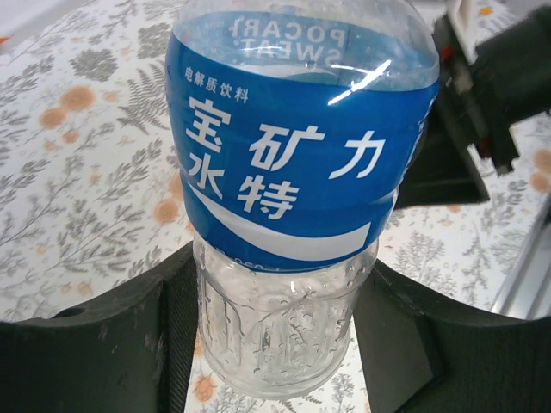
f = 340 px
The blue-labelled bottle at (x=293, y=164) is how far from the camera, in millimetres?
=> The blue-labelled bottle at (x=293, y=164) sits about 64 millimetres away.
If I'm looking through this camera, how far away is the surface at (x=406, y=351), in millimetres?
=> It's 77 millimetres away.
Distance between the blue-labelled bottle at (x=293, y=164) and the surface at (x=25, y=204) please
Measure in millimetres.
=> That's roughly 437 millimetres.
